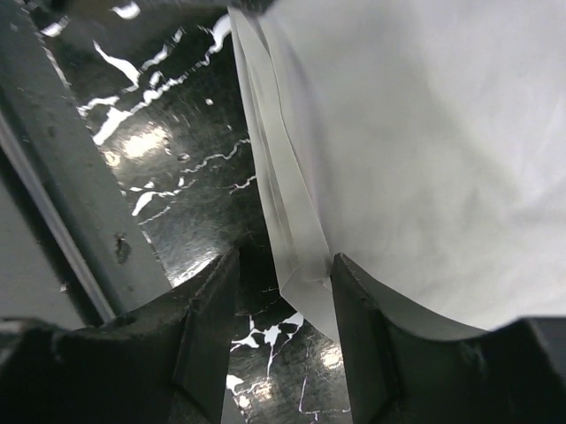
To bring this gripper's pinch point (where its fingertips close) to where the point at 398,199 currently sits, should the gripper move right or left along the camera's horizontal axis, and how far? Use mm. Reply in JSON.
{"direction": "right", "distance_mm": 51}

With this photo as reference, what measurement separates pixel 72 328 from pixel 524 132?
0.731 feet

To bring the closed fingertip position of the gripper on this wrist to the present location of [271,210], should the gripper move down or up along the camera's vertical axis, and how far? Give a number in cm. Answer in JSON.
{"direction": "up", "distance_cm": 2.2}

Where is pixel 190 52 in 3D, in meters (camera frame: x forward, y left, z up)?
(0.145, 0.040, 0.069)

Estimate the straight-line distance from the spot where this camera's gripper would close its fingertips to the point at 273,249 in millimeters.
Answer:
8

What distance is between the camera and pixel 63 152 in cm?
16.1

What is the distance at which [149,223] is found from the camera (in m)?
0.152

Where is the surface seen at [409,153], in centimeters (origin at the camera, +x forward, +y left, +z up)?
(15.0, -5.4, 2.7)

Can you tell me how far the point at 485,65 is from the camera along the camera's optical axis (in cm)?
14.6

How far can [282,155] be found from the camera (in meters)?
0.150

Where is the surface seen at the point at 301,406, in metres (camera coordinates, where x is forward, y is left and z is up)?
(0.163, -0.007, -0.090)

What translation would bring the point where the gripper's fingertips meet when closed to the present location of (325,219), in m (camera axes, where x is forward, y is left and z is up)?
(0.004, -0.019, 0.018)

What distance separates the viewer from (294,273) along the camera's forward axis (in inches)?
6.12

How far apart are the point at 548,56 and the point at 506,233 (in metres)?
0.077

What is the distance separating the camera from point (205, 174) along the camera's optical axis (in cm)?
15.0

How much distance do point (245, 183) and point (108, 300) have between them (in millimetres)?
91

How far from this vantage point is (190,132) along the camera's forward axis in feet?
0.487

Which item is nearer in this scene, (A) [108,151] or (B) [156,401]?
(B) [156,401]

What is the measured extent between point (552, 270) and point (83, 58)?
227mm

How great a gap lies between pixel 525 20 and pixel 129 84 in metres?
0.169

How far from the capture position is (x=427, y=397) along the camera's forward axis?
5.7 cm

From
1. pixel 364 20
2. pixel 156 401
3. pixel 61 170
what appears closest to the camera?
pixel 156 401

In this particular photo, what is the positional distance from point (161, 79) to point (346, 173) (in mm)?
88

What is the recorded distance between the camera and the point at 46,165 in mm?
163

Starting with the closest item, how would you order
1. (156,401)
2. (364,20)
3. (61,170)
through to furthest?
(156,401) < (364,20) < (61,170)

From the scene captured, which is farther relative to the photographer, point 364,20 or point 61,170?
point 61,170

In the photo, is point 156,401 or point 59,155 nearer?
point 156,401
